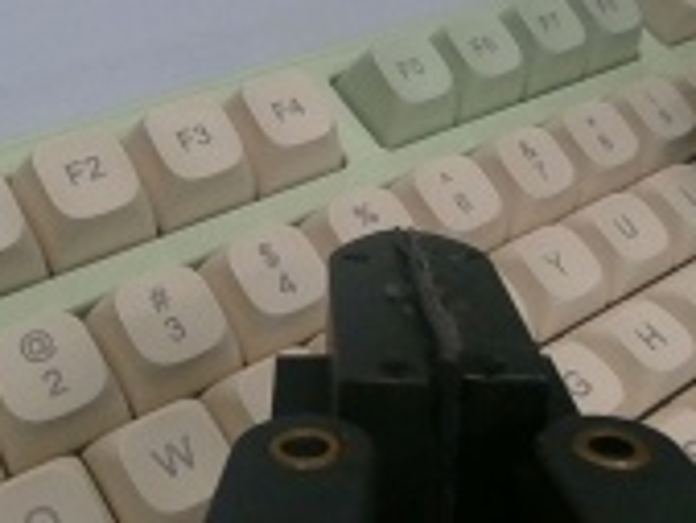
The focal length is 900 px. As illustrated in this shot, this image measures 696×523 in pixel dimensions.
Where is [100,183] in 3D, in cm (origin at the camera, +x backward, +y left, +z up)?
(-13.5, 3.8, 1.2)

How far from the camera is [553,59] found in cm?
18.7

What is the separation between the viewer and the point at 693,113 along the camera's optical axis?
0.623 ft

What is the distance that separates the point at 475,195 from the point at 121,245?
0.061 metres

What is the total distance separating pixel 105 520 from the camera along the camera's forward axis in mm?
110

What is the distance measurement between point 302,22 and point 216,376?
0.438 ft

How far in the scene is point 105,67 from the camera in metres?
0.209

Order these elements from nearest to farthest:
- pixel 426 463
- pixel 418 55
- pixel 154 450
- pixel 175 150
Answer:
1. pixel 426 463
2. pixel 154 450
3. pixel 175 150
4. pixel 418 55

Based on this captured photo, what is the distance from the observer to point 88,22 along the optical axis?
21.7 centimetres

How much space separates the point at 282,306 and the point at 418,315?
0.050 meters

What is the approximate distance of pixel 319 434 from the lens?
74mm

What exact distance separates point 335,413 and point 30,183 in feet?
0.246

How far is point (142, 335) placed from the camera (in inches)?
4.86

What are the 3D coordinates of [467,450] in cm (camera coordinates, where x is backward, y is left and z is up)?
(-7.7, -1.0, -1.6)

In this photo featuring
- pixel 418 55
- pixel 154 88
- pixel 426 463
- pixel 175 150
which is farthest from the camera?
pixel 154 88

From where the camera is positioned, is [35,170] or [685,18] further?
[685,18]

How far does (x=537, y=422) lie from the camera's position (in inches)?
3.04

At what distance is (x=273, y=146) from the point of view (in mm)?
150

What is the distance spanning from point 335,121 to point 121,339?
0.216 feet

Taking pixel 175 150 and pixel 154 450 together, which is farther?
pixel 175 150

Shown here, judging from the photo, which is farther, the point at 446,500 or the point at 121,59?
the point at 121,59

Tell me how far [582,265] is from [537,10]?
6.2 centimetres

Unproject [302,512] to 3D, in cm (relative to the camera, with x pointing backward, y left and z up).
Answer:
(-6.4, 0.3, -1.8)
